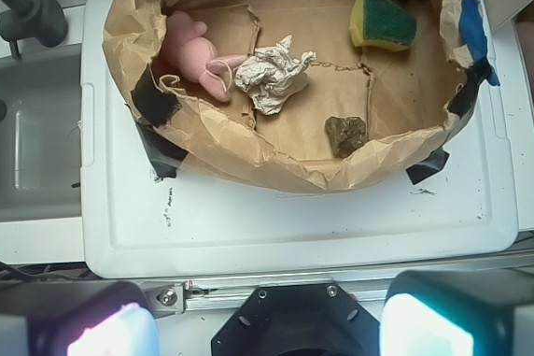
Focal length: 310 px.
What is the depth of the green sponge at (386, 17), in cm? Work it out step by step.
Physical size ≈ 5.6 cm
Edges: (351, 13), (415, 21)
Size in the image = √((415 − 351)² + (21 − 13)²) = 64 px
Distance = focal length × physical size / size in the image = 310 × 5.6 / 64 = 27.1 cm
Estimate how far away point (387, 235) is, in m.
0.284
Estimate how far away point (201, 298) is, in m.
0.289
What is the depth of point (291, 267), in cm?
28.4
